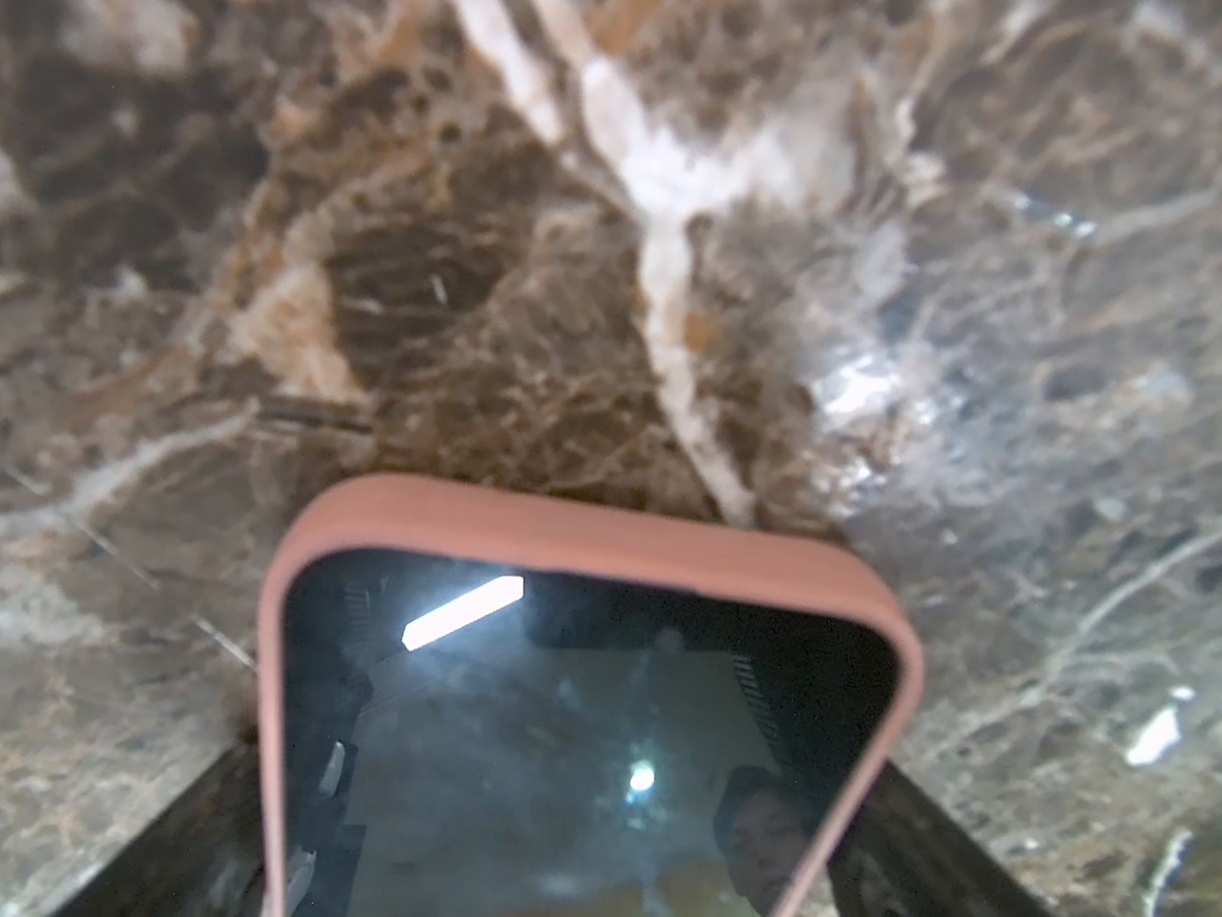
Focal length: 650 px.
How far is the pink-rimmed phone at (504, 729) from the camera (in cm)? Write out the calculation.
True size ≈ 7.6 cm
Edges: (260, 729), (903, 729)
Size in the image = 903 - 260 = 643 px
Depth = focal length · true size / size in the image = 650 · 7.6 / 643 = 7.7 cm
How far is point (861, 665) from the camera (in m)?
0.072
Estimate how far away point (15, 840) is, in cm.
10.3
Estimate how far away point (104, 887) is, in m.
0.065
